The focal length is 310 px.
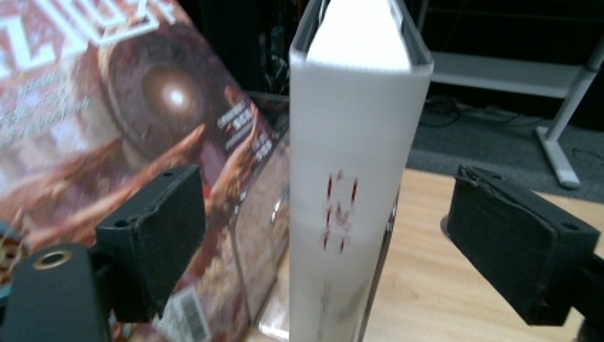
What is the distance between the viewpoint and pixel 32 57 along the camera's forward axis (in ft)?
0.538

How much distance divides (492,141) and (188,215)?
6.010 feet

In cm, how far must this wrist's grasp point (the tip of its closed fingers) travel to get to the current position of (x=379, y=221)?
2.3

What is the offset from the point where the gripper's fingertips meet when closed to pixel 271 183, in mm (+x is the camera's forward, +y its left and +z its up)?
(98, 29, -2)

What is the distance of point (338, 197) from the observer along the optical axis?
0.106 metres

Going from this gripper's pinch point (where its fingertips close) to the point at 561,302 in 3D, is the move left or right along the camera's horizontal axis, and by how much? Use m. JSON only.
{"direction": "right", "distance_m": 0.045}

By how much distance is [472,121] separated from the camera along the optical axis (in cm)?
175.7

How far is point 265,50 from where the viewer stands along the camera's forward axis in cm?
160.7

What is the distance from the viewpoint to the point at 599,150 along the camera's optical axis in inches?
60.08

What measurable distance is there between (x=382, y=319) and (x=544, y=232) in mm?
212

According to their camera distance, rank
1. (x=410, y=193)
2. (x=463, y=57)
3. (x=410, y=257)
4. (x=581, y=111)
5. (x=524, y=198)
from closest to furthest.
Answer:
1. (x=524, y=198)
2. (x=410, y=257)
3. (x=410, y=193)
4. (x=463, y=57)
5. (x=581, y=111)

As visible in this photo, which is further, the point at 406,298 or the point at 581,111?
the point at 581,111

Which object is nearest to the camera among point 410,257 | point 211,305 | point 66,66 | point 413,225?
point 66,66

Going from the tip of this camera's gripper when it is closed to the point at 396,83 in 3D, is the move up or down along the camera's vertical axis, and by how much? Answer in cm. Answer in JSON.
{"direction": "up", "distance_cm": 3.0}

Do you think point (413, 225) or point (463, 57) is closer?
point (413, 225)

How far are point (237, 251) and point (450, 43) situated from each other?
69.27 inches

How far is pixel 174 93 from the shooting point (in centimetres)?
22.3

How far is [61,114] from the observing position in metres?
0.168

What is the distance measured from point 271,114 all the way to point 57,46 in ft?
0.527

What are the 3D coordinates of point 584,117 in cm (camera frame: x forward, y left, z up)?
(165.8, -153.0, 28.7)

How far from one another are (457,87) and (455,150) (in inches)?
21.45

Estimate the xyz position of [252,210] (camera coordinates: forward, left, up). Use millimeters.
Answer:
(191, 30, -24)

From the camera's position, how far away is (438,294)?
26.1 centimetres

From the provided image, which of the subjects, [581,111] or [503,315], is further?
[581,111]

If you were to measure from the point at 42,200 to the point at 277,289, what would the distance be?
0.176 meters

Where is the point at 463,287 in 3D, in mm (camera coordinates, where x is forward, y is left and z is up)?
(265, -140, -100)

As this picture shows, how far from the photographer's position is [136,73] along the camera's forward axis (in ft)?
0.672
